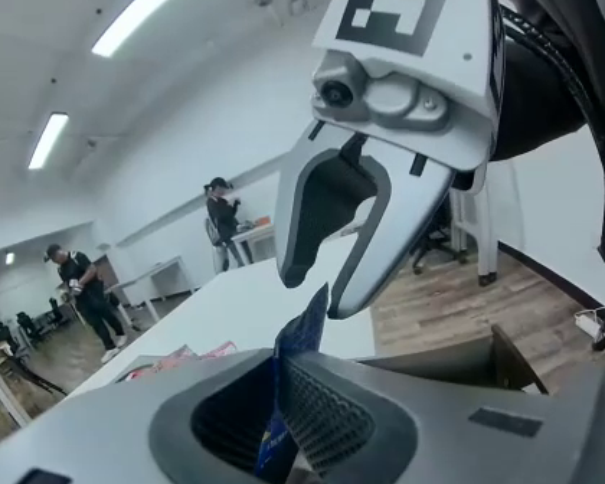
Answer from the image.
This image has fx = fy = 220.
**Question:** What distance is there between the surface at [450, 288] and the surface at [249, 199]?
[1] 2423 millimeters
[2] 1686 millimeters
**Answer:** 1

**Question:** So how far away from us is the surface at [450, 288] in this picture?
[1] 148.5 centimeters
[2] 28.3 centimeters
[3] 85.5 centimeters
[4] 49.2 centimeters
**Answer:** 1

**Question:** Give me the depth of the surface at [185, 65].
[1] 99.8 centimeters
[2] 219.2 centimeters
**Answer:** 2

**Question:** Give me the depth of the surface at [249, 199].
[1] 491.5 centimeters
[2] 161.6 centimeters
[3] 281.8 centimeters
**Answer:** 3

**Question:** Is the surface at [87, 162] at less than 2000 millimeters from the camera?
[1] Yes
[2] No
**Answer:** 2

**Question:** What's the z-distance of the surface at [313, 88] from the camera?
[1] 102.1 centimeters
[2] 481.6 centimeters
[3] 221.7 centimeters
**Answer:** 3

